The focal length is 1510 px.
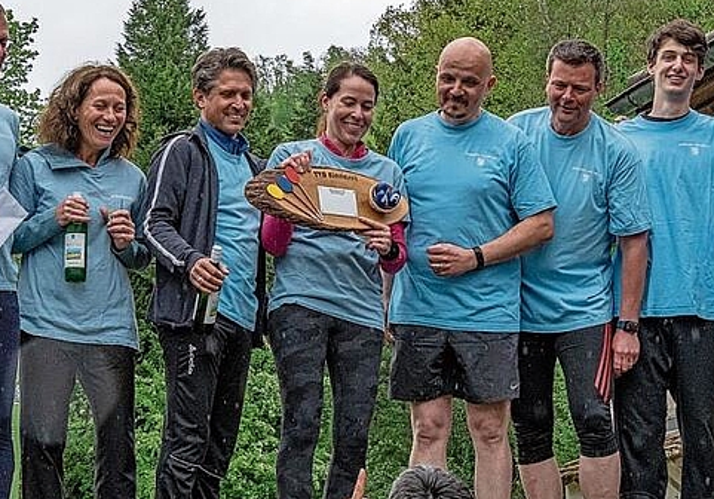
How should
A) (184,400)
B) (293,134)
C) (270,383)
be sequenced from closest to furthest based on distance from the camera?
(184,400) → (270,383) → (293,134)

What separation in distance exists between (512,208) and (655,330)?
0.84 meters

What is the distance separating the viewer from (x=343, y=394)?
6694 mm

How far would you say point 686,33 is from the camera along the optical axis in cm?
695

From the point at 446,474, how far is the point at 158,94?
29457 millimetres

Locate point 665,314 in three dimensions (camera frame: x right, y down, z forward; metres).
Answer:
(1.38, 0.29, 6.75)

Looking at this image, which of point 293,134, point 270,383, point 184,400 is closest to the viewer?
point 184,400

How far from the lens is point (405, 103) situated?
36.6 meters

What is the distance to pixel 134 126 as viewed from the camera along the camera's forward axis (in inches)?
267

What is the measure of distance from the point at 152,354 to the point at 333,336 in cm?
2482

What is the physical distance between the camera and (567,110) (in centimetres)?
689

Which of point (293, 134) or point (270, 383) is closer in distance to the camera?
point (270, 383)

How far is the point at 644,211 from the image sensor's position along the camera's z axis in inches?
267

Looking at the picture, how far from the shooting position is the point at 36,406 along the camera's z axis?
6.32 meters

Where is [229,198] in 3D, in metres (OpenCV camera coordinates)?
(-0.57, -0.23, 6.72)

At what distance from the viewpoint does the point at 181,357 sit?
21.0 ft

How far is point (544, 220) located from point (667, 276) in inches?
24.4

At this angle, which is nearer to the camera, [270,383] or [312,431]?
[312,431]

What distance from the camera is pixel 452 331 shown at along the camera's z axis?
667 centimetres

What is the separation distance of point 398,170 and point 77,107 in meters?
1.45

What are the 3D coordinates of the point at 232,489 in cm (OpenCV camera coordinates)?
(-248, 477, 2998)

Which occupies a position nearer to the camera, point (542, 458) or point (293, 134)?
point (542, 458)

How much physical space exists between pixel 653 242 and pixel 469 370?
105 centimetres
